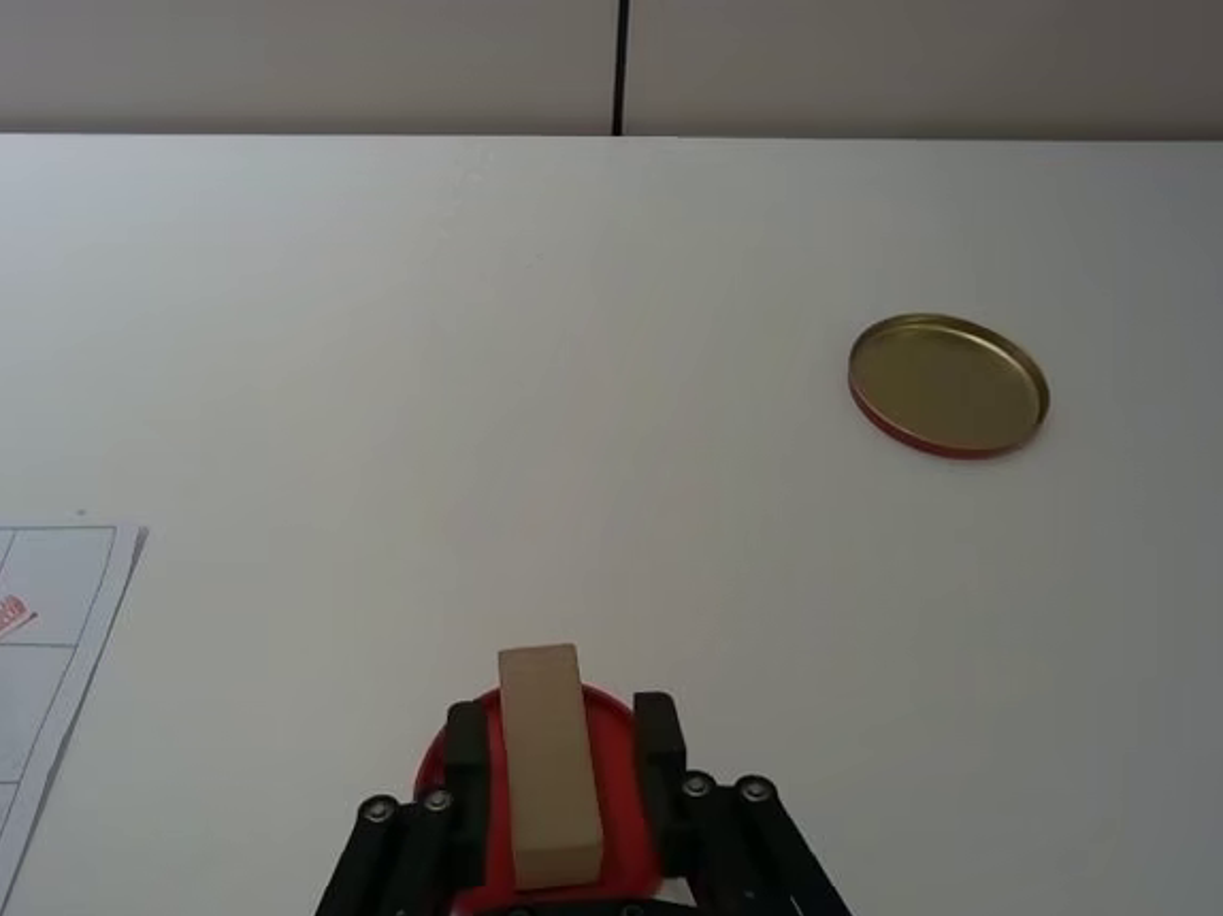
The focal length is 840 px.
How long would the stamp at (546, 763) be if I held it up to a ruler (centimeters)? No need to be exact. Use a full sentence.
The longest measurement of the stamp at (546, 763) is around 5 centimeters.
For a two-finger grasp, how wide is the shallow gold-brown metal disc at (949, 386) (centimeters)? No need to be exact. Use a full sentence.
For the shallow gold-brown metal disc at (949, 386), the width is 6 centimeters.
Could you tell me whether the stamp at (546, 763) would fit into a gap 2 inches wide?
Yep
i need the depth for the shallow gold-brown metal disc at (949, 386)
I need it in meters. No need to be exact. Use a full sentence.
The estimated depth of the shallow gold-brown metal disc at (949, 386) from the camera is 0.27 meters.
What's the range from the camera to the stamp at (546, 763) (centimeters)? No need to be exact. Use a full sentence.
The stamp at (546, 763) appears at a camera distance of 16 centimeters.
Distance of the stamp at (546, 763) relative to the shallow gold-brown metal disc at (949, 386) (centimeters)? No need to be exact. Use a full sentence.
The direct distance between the shallow gold-brown metal disc at (949, 386) and the stamp at (546, 763) works out to 19 centimeters.
